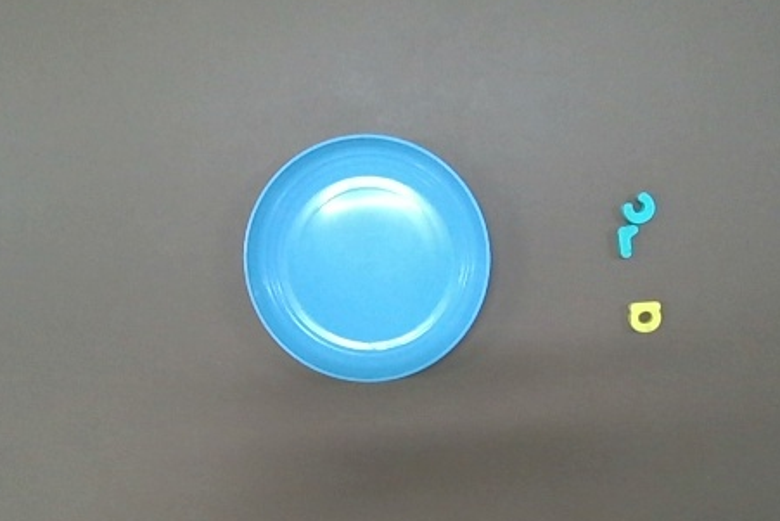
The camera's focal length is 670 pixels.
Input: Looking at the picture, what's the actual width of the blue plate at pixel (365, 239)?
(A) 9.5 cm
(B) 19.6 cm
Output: B
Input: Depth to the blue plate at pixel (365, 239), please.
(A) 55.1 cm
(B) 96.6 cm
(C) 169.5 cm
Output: A
